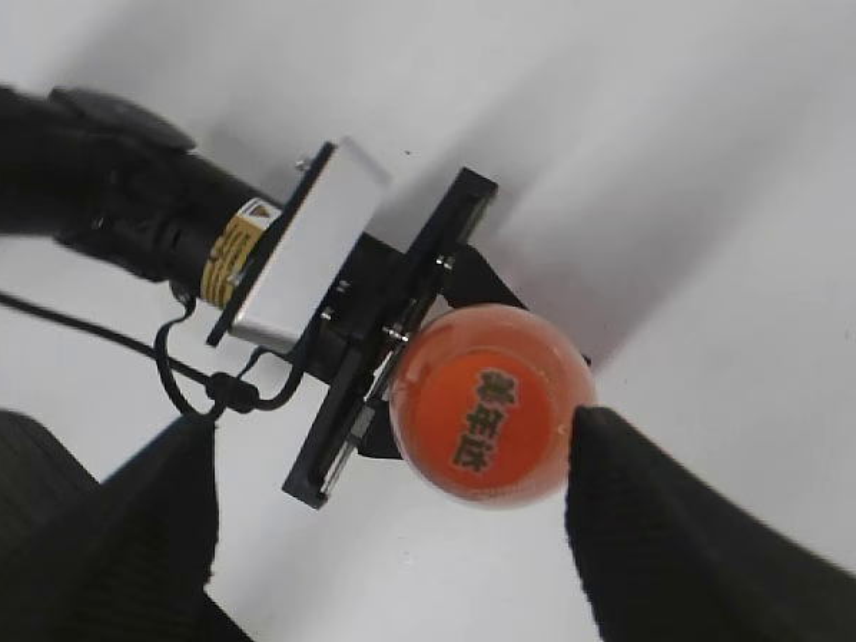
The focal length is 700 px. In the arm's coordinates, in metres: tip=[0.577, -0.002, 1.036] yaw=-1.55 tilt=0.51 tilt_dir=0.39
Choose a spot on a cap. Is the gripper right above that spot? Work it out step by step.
Cap: at (491, 404)
Where the gripper would land: (419, 442)
Gap right in the image: about 0.016 m
Gap up in the image: about 0.009 m
Image right, in the arm's axes = (cos(yaw), sin(yaw)) = (cos(-1.55), sin(-1.55)) = (0.021, -1.000)
Image up, in the arm's axes = (-sin(yaw), cos(yaw)) = (1.000, 0.021)
Move = gap right * image right + gap up * image up = 0.016 * (0.021, -1.000) + 0.009 * (1.000, 0.021) = (0.009, -0.016) m
Target = tip + move = (0.577, -0.002) + (0.009, -0.016) = (0.586, -0.018) m
Distance to move = sqrt(0.009^2 + (-0.016)^2) = 0.018 m
Lined up (within 0.02 m)? 0.018 < 0.02, so yes
